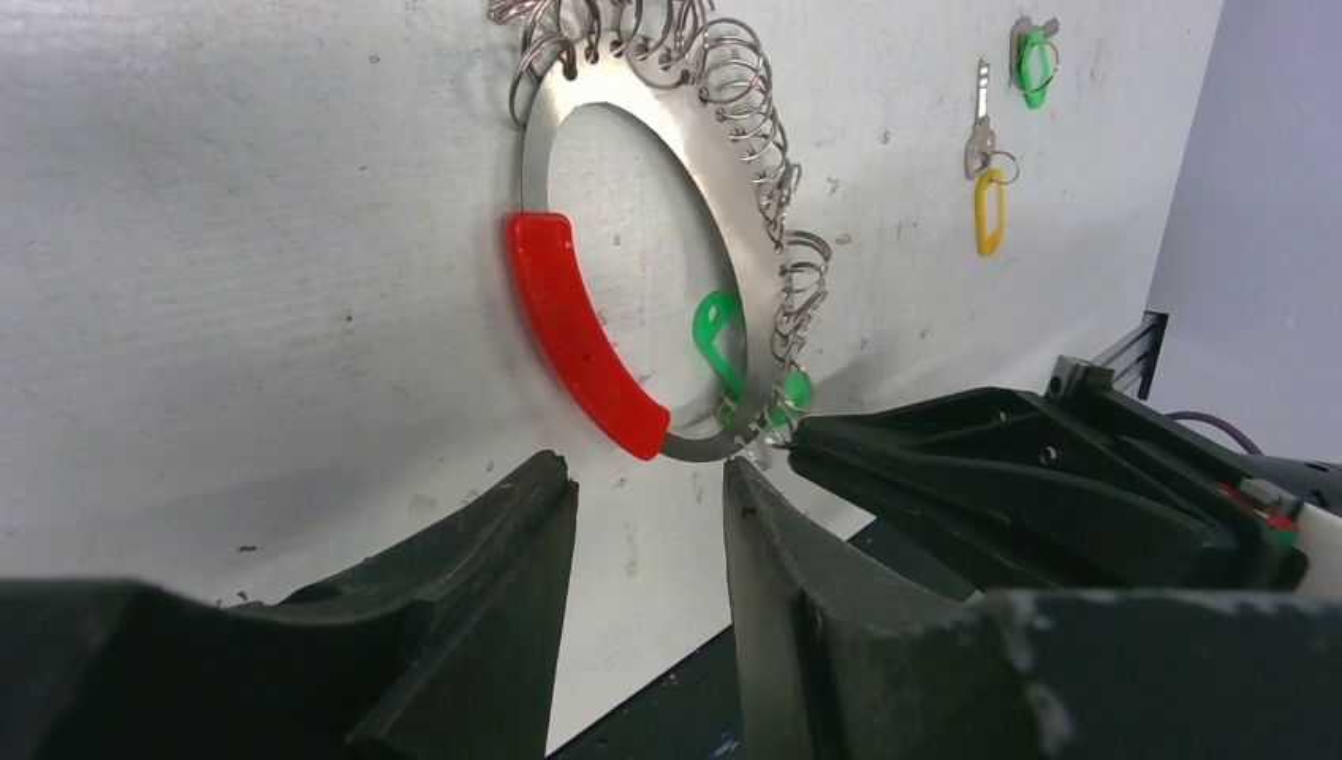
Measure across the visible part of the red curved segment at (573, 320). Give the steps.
True size: about 7.9 cm
Edge pixels: (517, 213), (646, 459)
Apparent size = sqrt((646 - 517)^2 + (459 - 213)^2) = 278 px
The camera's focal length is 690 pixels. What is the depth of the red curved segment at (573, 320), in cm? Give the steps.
Distance from the camera = focal length * true size / apparent size = 690 * 7.9 / 278 = 19.6 cm
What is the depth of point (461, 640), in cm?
7.4
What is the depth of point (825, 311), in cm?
27.8
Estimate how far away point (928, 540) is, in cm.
22.1
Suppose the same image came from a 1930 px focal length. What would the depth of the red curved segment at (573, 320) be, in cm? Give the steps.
Distance from the camera = focal length * true size / apparent size = 1930 * 7.9 / 278 = 54.8 cm
